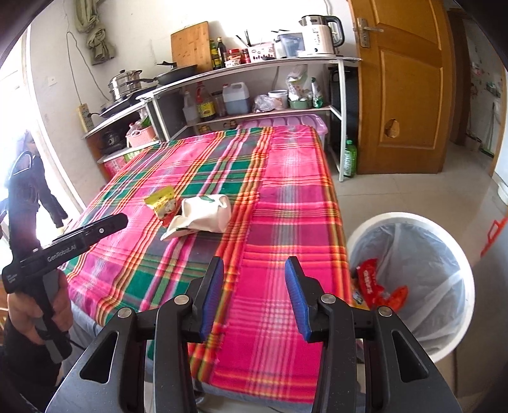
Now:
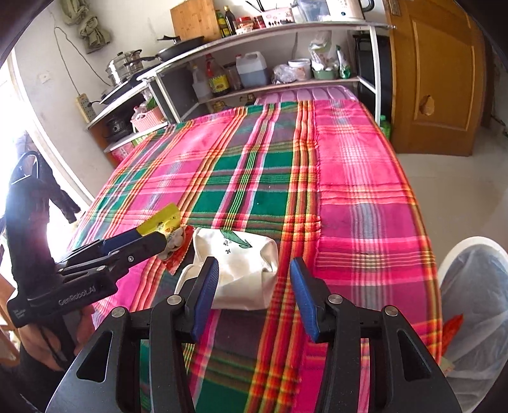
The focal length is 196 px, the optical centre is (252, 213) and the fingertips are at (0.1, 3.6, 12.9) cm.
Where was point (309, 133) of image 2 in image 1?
[264, 149]
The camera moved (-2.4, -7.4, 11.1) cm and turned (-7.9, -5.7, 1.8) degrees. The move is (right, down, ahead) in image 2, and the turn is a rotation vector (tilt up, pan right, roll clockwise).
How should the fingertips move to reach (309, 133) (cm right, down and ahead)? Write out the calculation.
Same point in image 1: (264, 149)
Lens distortion: too large to triangulate
Depth ≈ 26.3 cm
Right of the camera ≈ 8.3 cm
Down from the camera ≈ -11.8 cm
From the fingertips = (right, down, depth) - fingertips = (8.3, -11.8, 26.3) - (0.1, 3.6, 12.9) = (8.2, -15.4, 13.4) cm
If I closed now, would that point be between the fingertips? no
